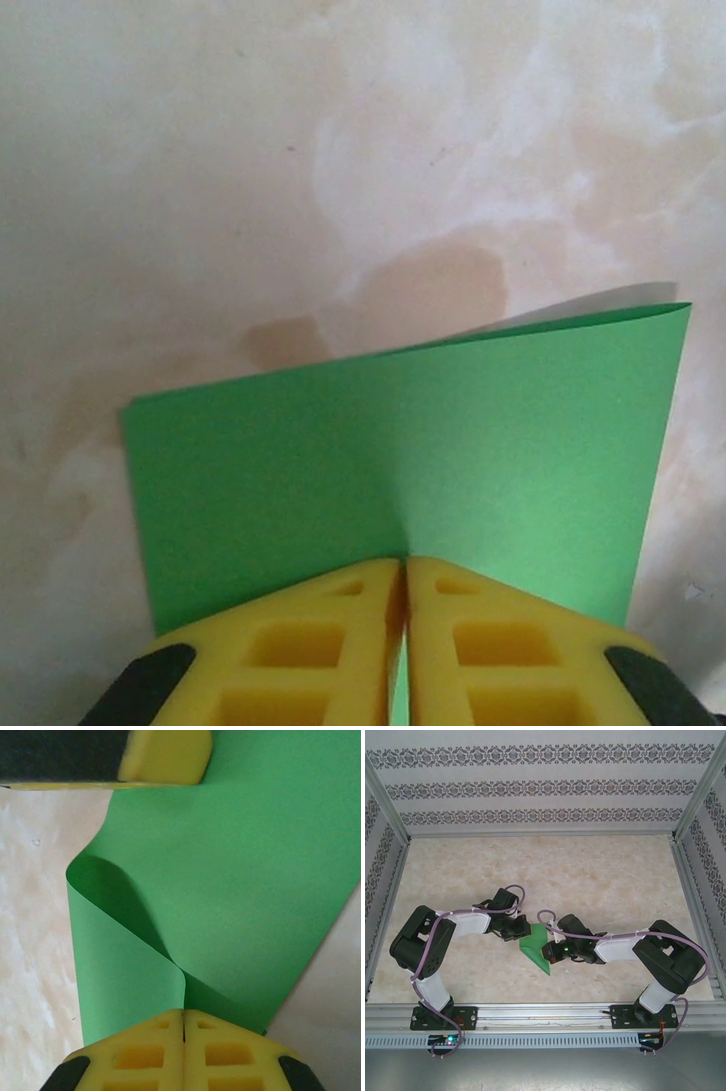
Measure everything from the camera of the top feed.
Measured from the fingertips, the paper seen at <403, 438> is 2.7 cm away.
